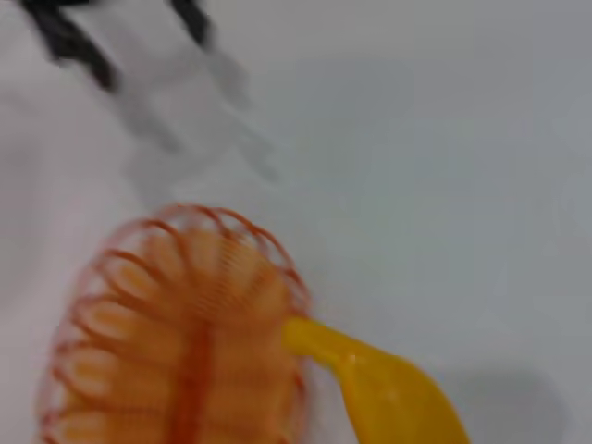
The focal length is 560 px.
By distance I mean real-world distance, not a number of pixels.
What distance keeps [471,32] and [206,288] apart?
0.310 metres

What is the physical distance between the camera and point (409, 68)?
444 millimetres

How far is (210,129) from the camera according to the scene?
401 mm

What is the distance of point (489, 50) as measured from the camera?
46.0 centimetres

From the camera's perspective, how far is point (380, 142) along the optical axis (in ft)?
1.327

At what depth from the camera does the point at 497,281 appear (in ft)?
1.158

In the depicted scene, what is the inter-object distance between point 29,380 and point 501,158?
0.334 meters

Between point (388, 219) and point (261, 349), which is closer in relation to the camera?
point (261, 349)

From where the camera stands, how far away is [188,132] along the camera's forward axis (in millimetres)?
398

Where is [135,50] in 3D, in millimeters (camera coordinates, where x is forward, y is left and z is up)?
(435, 128, 133)

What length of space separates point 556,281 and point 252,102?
0.793ft

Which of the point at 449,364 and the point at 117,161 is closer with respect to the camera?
the point at 449,364

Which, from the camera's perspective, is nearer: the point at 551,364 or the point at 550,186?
the point at 551,364

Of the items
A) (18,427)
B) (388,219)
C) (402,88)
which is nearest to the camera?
(18,427)

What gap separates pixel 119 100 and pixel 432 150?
0.229 meters

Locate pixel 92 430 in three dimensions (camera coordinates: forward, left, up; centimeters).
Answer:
(28.9, 10.7, -10.6)

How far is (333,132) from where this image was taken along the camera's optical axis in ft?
1.335

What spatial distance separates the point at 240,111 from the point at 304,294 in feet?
0.498

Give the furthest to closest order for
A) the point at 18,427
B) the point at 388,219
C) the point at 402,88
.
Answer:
the point at 402,88 > the point at 388,219 > the point at 18,427

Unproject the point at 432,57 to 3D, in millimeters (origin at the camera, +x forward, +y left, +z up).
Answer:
(452, -104, 133)

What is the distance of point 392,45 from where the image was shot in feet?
1.494

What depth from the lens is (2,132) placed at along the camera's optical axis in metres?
0.389

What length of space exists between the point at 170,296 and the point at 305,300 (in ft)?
0.262
